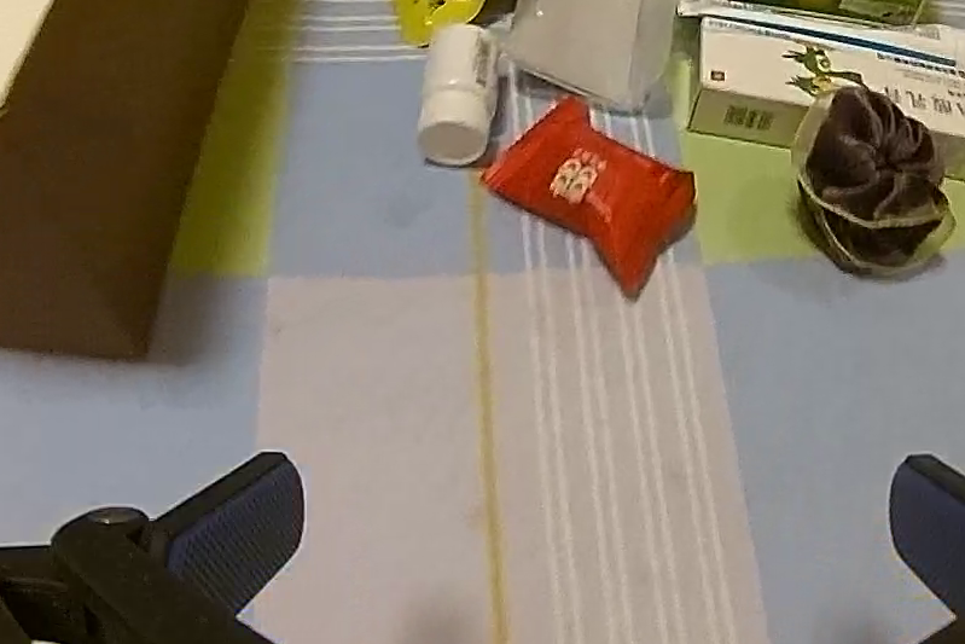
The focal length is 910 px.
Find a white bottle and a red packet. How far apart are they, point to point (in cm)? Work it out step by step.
White bottle: pixel (460, 88), depth: about 30.3 cm
Red packet: pixel (591, 192), depth: about 29.0 cm
Offset across the image: about 5.8 cm
Depth offset = 30.3 - 29.0 = 1.3 cm
Distance = sqrt(offset across the image^2 + depth offset^2) = sqrt(5.8^2 + 1.3^2) = 5.9 cm
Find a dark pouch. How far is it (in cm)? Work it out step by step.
Position in the image: (868, 179)
Edge pixels: (852, 84), (885, 276)
Size in the image = sqrt((885 - 852)^2 + (276 - 84)^2) = 195 px
Real size: about 6.8 cm
Distance from the camera = focal length * real size / size in the image = 910 * 6.8 / 195 = 31.7 cm
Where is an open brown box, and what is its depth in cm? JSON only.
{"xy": [54, 154], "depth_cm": 18.3}
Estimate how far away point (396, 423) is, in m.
0.261
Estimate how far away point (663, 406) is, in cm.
27.7
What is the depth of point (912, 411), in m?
0.289
